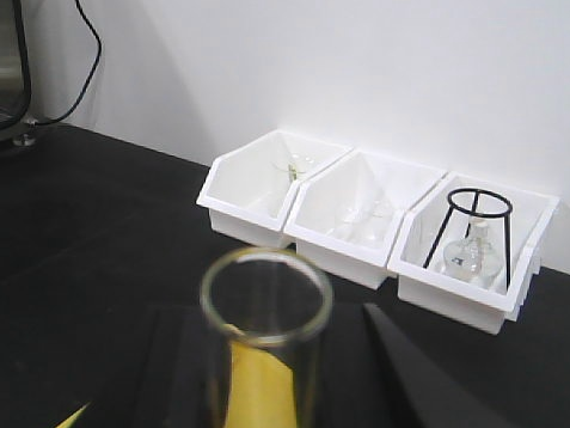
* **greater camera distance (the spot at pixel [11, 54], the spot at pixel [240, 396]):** The spot at pixel [11, 54].
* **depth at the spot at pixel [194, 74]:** 43.9 in.
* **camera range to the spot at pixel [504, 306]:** 27.7 in.
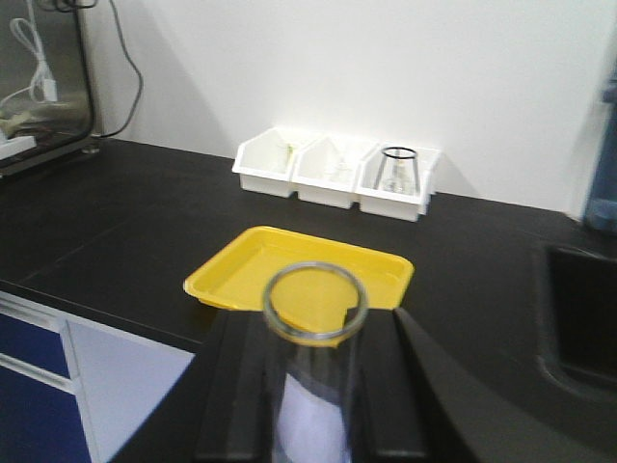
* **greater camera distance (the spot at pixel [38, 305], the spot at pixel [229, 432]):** The spot at pixel [38, 305].
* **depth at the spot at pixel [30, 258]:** 35.1 in.
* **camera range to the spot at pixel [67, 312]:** 30.8 in.
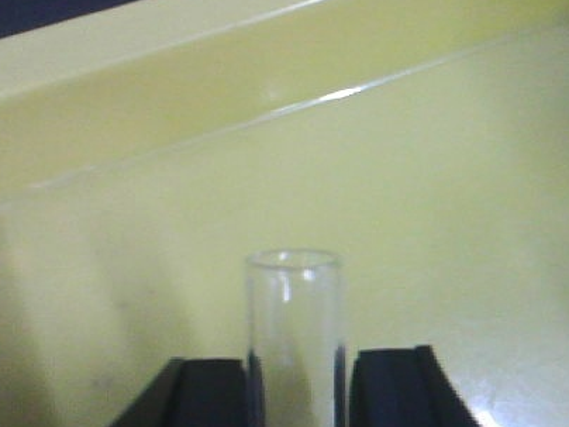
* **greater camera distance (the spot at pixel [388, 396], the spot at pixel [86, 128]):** The spot at pixel [86, 128].
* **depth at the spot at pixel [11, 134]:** 6.7 in.
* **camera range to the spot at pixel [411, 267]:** 7.3 in.
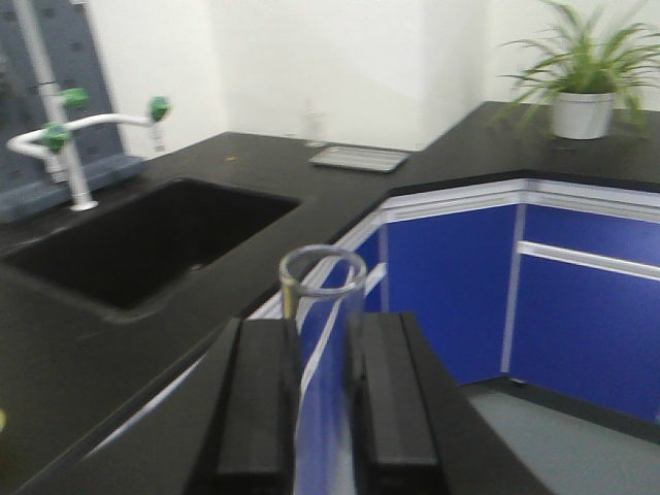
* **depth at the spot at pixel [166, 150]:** 60.4 in.
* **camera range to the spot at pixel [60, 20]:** 46.3 in.
